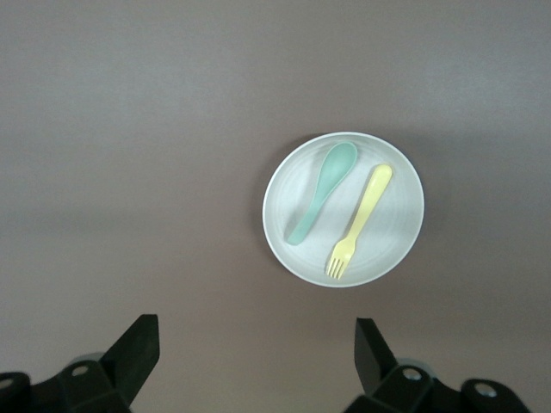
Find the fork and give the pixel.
(357, 225)
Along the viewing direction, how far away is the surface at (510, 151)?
415 mm
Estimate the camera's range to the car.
no car in view
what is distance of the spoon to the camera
414 mm
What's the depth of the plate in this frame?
433 mm
